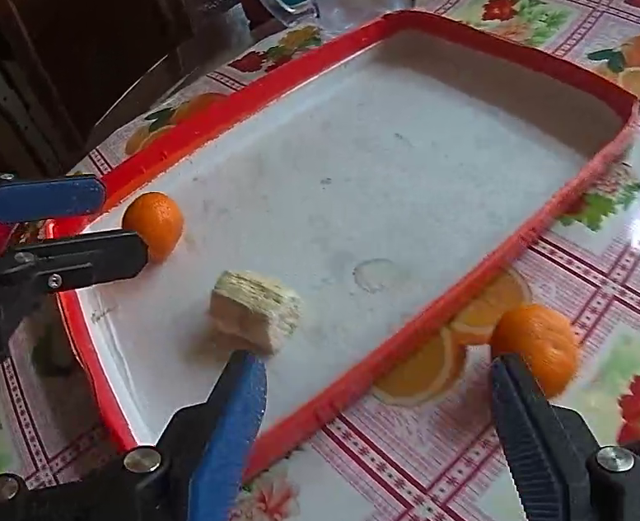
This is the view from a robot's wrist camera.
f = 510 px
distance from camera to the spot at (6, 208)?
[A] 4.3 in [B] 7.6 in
[B] 7.6 in
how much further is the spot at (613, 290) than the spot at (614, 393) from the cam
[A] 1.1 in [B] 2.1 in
[A] 1.1 in
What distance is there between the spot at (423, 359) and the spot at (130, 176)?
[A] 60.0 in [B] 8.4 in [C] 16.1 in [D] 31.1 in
[B] 8.4 in
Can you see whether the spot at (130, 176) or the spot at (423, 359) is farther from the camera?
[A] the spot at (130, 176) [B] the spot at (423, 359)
[A] the spot at (130, 176)
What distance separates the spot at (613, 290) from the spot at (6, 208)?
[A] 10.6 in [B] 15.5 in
[A] 10.6 in
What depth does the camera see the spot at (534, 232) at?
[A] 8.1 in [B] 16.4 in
[A] 8.1 in
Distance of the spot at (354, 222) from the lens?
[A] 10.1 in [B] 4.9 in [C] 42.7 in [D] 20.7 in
[A] 10.1 in
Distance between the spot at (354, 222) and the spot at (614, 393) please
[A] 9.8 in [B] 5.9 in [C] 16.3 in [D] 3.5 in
[B] 5.9 in
